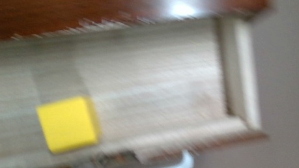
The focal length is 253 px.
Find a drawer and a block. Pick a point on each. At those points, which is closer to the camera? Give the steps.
Drawer: at (144, 88), depth ~ 32.0 cm
Block: at (67, 124), depth ~ 26.8 cm
Comparison: 26.8 < 32.0
Closer: block
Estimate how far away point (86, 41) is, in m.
0.305
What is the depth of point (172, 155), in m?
0.265
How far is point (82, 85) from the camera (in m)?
0.309
